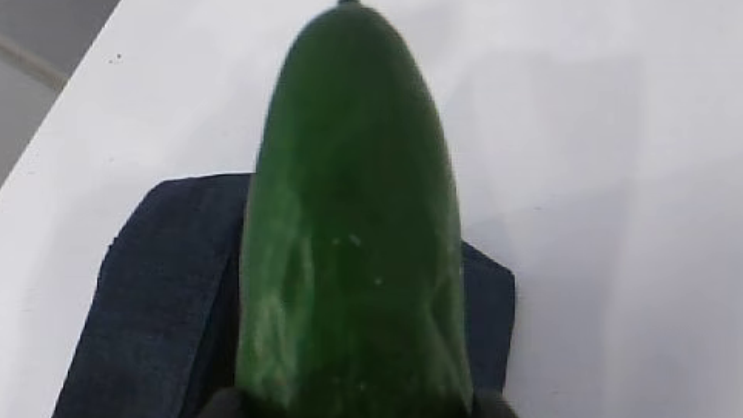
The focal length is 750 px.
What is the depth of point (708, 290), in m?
0.363
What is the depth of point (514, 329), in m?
0.409
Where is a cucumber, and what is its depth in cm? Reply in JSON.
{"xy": [352, 350], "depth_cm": 10.3}
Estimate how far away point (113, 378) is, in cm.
28.9
